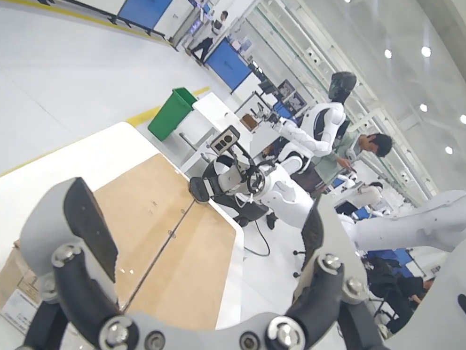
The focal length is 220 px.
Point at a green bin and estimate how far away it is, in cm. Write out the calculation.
Pixel: (174, 110)
Opposite edges: (153, 133), (189, 92)
Span in the image = √((189 - 153)² + (133 - 92)²) = 55 px
Real span ≈ 54.1 cm
Depth = focal length × real span / span in the image = 220 × 54.1 / 55 = 216.4 cm
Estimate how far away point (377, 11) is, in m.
4.17
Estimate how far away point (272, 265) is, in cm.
236.6
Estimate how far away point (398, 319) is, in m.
3.07
